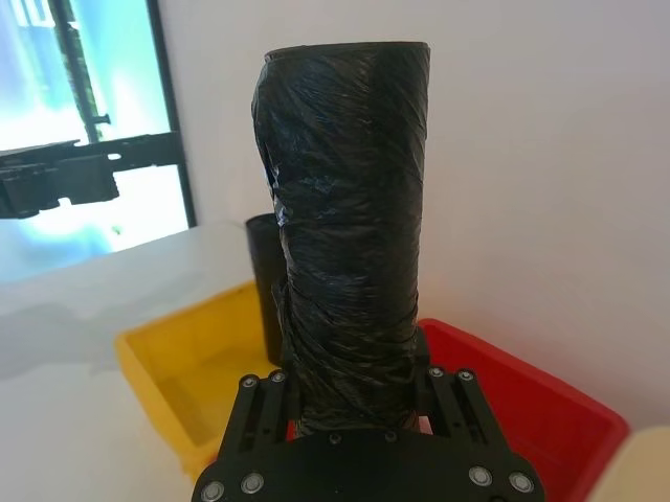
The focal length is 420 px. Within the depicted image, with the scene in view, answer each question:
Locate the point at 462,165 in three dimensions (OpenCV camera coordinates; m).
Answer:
(0.120, -0.080, 0.390)

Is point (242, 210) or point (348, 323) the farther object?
point (242, 210)

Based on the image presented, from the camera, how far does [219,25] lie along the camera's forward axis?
2.065ft

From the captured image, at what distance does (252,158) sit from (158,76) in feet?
1.089

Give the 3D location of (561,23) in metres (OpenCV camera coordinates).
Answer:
(0.164, -0.165, 0.297)

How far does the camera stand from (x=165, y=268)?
64.8 cm

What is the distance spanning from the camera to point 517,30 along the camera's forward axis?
32.0 cm

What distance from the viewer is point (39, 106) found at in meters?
2.026

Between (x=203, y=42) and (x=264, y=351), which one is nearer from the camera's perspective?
(x=264, y=351)

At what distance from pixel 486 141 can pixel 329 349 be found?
0.294 meters

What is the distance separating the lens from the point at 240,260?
0.663 metres

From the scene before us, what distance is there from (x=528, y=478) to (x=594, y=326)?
0.303 meters

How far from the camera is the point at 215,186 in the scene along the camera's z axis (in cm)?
80.8

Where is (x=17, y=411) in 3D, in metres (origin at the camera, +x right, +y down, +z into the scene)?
(-0.310, 0.157, 0.399)

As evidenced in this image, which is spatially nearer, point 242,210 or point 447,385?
point 447,385

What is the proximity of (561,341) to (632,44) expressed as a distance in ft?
0.790

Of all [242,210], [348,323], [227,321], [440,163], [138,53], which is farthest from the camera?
[138,53]

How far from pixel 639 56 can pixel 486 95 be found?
0.359ft

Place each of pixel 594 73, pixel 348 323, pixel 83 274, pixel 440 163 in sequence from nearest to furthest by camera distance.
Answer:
pixel 348 323
pixel 594 73
pixel 440 163
pixel 83 274

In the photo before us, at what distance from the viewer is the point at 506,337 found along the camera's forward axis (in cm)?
41.2

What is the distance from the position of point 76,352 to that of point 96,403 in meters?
0.098

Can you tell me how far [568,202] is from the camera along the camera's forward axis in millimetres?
330

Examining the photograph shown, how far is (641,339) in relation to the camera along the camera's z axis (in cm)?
32.1
